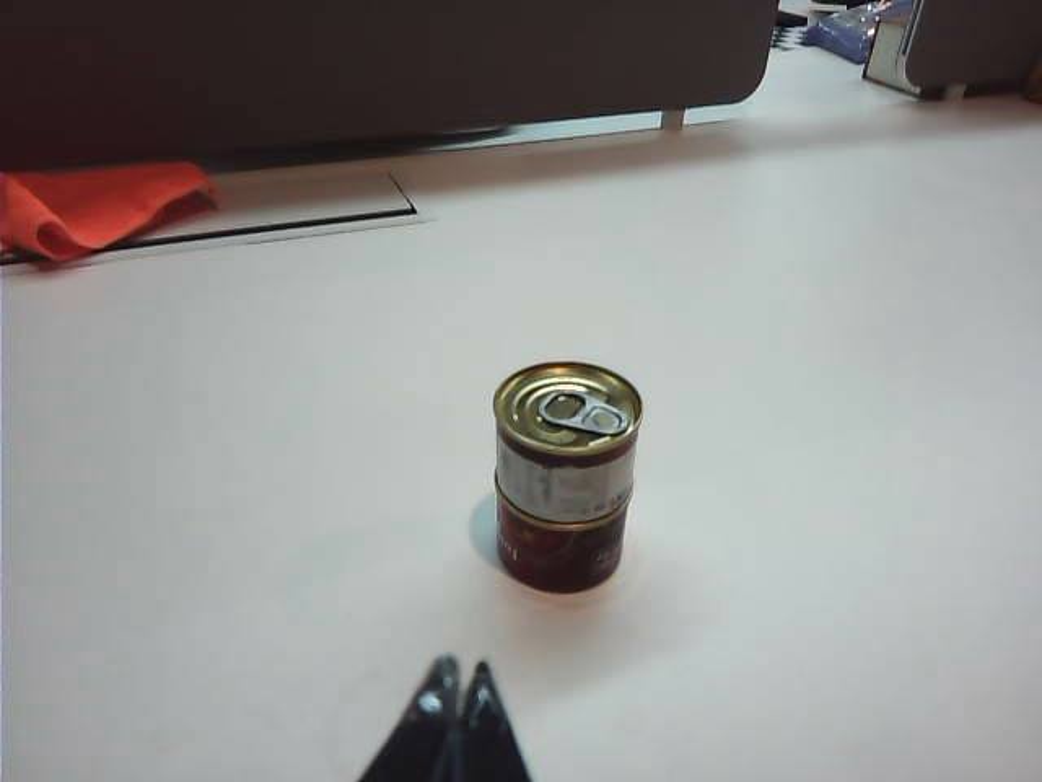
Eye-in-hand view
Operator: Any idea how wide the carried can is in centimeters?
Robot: 5.0
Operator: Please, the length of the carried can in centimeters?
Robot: 8.8
